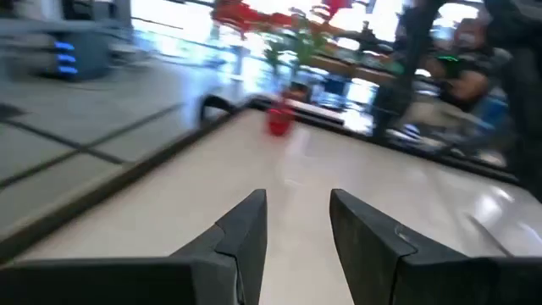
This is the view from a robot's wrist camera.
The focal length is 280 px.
Quick one: depth of the point at (384, 236)?
6.7 cm
The point at (167, 230) and the point at (205, 192): which is further from the camera?
the point at (205, 192)
What's farther from the viewpoint: the point at (384, 220) or the point at (272, 174)?
the point at (272, 174)
What's the distance to the point at (517, 152) from the camera position?
32.6 cm
What is the depth value of the point at (149, 207)?
38.0 cm
Any idea how far the point at (149, 207) is from the point at (272, 174)?
21.7 cm
Between the point at (384, 220) and the point at (205, 192), what's the distance?
38.1 cm
